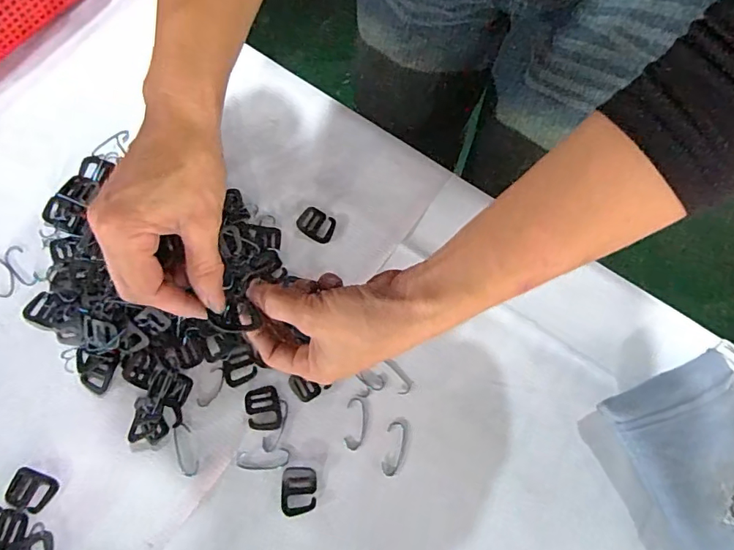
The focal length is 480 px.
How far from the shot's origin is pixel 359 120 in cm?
46.7

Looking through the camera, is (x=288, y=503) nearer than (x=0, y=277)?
Yes

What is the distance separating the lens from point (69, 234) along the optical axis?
41.2cm

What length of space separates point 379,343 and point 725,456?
272mm

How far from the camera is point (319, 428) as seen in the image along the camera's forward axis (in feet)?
1.221

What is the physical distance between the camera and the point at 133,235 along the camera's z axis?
0.251 meters

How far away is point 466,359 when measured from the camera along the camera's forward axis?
39.1cm

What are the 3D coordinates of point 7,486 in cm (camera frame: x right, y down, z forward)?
(-26.0, 15.3, 35.0)

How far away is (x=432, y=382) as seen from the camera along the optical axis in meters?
0.386

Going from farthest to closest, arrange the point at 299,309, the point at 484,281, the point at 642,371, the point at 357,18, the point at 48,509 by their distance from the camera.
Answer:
the point at 357,18
the point at 642,371
the point at 48,509
the point at 299,309
the point at 484,281

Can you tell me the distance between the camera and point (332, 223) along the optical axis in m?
0.428

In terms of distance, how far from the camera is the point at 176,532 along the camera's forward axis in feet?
1.128

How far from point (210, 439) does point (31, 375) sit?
0.498 feet

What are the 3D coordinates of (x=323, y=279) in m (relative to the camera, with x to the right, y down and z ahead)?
(-0.028, 0.003, 0.319)

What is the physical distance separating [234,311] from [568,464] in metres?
0.273

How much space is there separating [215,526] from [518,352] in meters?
0.264

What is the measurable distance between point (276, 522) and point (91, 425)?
159 mm

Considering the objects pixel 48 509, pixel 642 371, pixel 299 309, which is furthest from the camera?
pixel 642 371

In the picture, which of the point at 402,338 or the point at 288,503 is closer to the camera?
the point at 402,338

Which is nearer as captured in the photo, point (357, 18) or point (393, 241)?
point (393, 241)

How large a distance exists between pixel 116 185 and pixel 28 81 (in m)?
0.326

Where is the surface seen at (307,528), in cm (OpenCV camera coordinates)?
(-4.3, 18.3, 34.9)

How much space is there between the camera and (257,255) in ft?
1.363
